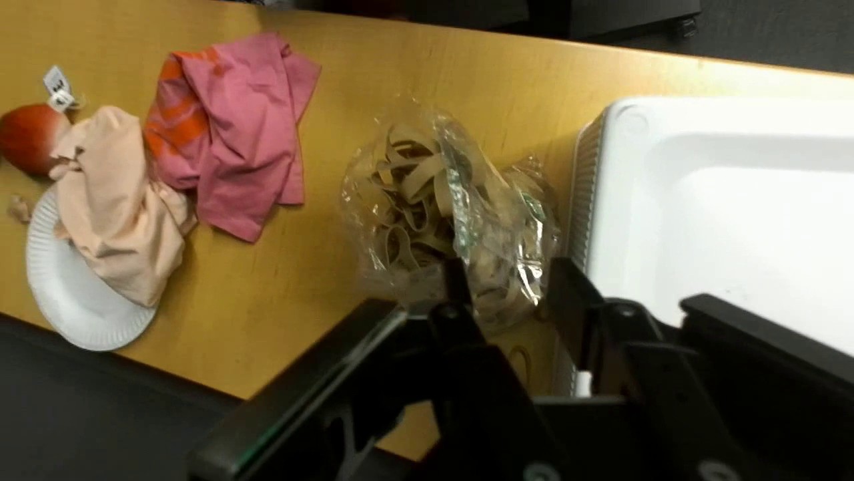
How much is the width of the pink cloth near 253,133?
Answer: Looks like 17.0 cm.
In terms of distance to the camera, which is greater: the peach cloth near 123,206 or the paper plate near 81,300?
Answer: The paper plate is further away.
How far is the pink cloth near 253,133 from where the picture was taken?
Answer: 51.8 cm.
